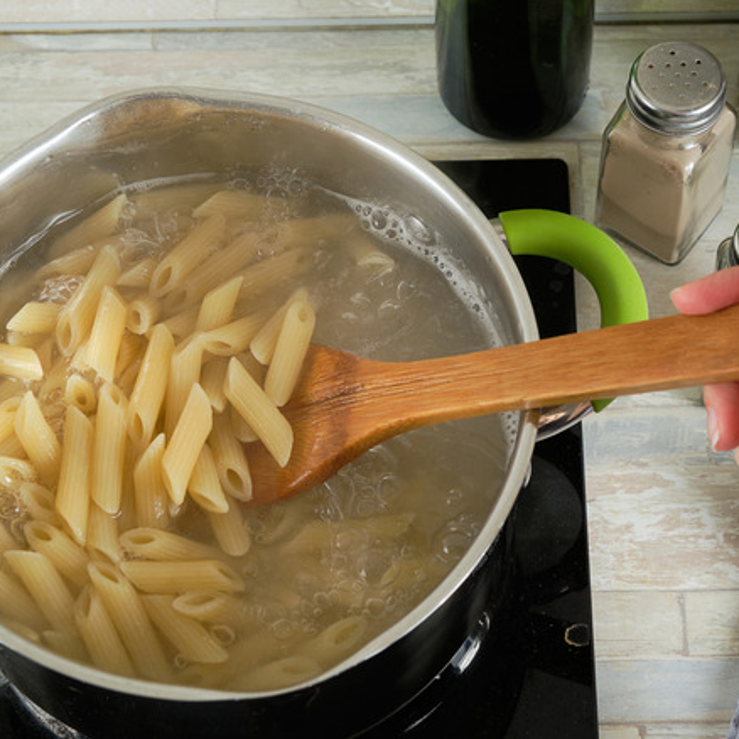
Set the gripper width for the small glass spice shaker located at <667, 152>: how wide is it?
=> 4.9 centimeters.
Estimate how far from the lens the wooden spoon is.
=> 60.6 centimeters.
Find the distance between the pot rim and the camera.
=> 68.1 centimeters.
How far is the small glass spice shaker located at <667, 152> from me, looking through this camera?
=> 72.3 centimeters.
